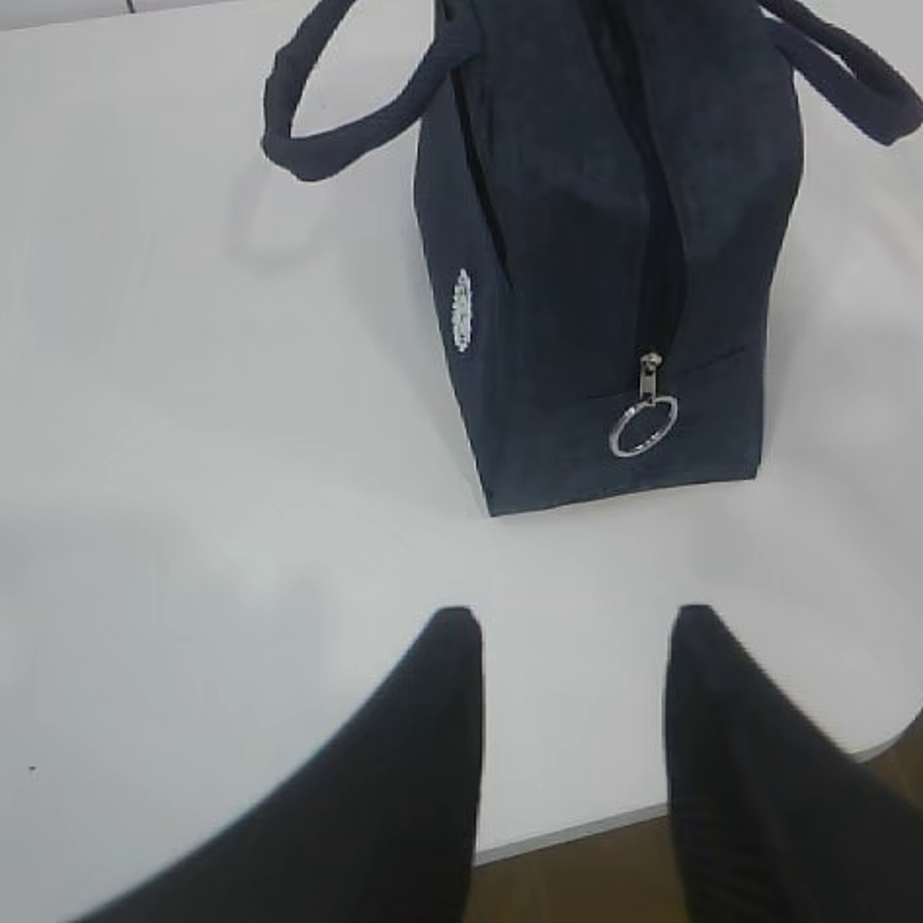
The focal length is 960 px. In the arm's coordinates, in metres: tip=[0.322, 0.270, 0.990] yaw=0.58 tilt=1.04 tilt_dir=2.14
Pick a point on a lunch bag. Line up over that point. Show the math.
Lunch bag: at (596, 223)
Where the gripper would land: below the picture
Error right in the picture ~ 0.009 m
Error up in the picture ~ 0.188 m
Picture right, in the arm's axes = (cos(yaw), sin(yaw)) = (cos(0.58), sin(0.58)) = (0.836, 0.548)
Picture up, in the arm's axes = (-sin(yaw), cos(yaw)) = (-0.548, 0.836)
Move = error right * picture right + error up * picture up = 0.009 * (0.836, 0.548) + 0.188 * (-0.548, 0.836) = (-0.096, 0.162) m
Target = tip + move = (0.322, 0.270) + (-0.096, 0.162) = (0.226, 0.432) m
Length of the move = sqrt((-0.096)**2 + 0.162**2) = 0.188 m
Lined up already (within 0.02 m)? 0.188 >= 0.02, so no
